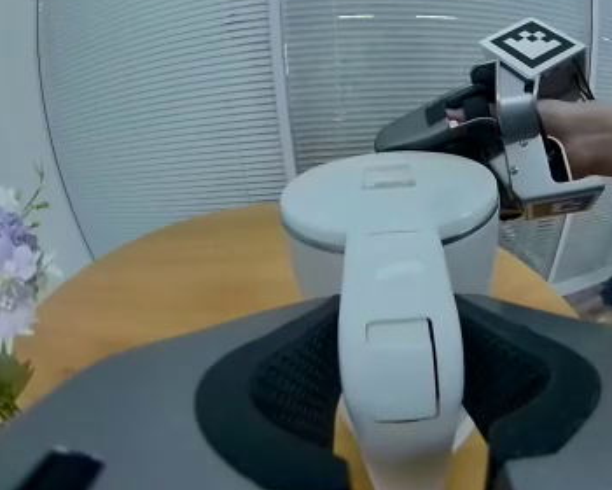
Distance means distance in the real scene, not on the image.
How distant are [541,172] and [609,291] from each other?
1.622m

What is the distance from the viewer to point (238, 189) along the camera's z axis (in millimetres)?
875

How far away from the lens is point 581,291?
3.147 feet

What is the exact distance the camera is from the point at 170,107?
29.63 inches

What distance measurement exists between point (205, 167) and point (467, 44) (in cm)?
89.9

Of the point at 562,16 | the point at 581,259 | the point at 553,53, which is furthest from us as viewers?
the point at 581,259

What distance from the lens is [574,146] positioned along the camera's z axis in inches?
4.56

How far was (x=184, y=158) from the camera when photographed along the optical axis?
33.09 inches

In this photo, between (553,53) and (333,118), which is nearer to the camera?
(553,53)

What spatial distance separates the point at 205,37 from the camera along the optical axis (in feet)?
2.044

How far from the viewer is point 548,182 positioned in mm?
119

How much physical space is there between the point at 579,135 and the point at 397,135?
148 millimetres

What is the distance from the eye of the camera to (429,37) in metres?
0.518

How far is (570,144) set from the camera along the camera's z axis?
0.383 ft

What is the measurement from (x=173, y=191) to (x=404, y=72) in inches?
33.33

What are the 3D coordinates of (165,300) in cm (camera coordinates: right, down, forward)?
(-26.5, 11.0, 51.8)

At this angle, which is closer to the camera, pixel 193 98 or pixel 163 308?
pixel 163 308

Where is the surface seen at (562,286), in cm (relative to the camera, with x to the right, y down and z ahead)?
(124.7, 31.0, 97.5)

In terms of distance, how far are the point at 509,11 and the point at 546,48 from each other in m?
0.717

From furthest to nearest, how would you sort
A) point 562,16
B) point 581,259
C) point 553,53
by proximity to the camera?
point 581,259, point 562,16, point 553,53

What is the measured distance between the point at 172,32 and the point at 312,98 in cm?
47.9

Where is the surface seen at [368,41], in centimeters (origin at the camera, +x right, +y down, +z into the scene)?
(14.0, -55.1, 56.6)

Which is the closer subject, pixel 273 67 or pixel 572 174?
pixel 572 174
